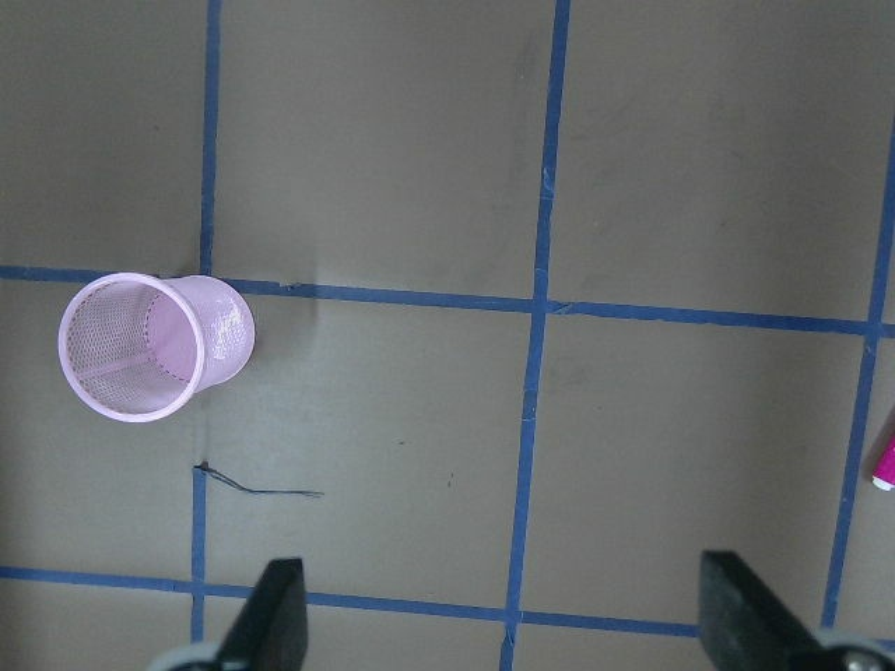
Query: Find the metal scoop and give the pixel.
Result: I can't answer that: there isn't a metal scoop in the photo.
